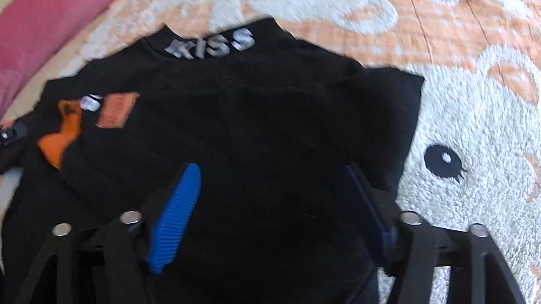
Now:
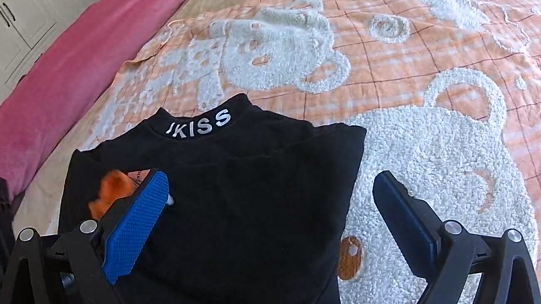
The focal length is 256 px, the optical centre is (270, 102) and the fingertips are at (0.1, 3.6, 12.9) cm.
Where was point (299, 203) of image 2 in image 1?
[341, 156]
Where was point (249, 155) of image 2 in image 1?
[273, 86]
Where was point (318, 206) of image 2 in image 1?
[367, 163]
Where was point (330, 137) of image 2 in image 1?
[385, 79]
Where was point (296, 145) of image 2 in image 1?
[341, 81]
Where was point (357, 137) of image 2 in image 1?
[414, 86]
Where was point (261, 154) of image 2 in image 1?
[291, 86]
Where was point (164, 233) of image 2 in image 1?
[143, 177]
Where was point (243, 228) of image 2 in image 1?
[259, 177]
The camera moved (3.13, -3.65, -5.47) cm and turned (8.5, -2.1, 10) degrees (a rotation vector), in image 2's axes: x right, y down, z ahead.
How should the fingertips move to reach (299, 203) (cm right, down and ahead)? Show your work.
Match in image 1: (341, 156)
Lens distortion: small
Without the rotation = (341, 156) rotated by (-8.5, 2.1, -10) degrees = (366, 183)
Shift in x = 366 - 299 = 67 px
Pixels from centre = 366 - 270 = 96 px
Depth = (focal length * move right - pixels from centre * move ahead) / shift = (256 * 3.13 - 96 * (-5.47)) / 67 = (801.28 - (-525.12)) / 67 = 1326.4 / 67 = 19.8 cm
Right of the camera ~ 2.4 cm
Down from the camera ~ 8.4 cm
Offset = (right, down, depth) - fingertips = (2.4, 8.4, 19.8) - (0.1, 3.6, 12.9) = (2.3, 4.8, 6.9) cm
Would closing now pinch that exact spot? no
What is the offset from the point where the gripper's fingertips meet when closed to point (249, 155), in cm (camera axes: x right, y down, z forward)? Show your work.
Match in image 1: (273, 86)
Lens distortion: small
Without the rotation = (273, 86) rotated by (-8.5, 2.1, -10) degrees = (283, 123)
Shift in x = 283 - 249 = 34 px
Pixels from centre = 283 - 270 = 13 px
Depth = (focal length * move right - pixels from centre * move ahead) / shift = (256 * 3.13 - 13 * (-5.47)) / 34 = (801.28 - (-71.11)) / 34 = 872.39 / 34 = 25.7 cm
Right of the camera = (x - centre x) * depth / focal length = (249 - 270) * 25.7 / 256 = -2.1 cm
Down from the camera = (y - centre y) * depth / focal length = (155 - 102) * 25.7 / 256 = 5.3 cm
Offset = (right, down, depth) - fingertips = (-2.1, 5.3, 25.7) - (0.1, 3.6, 12.9) = (-2.2, 1.7, 12.8) cm
Would closing now pinch that exact spot? no
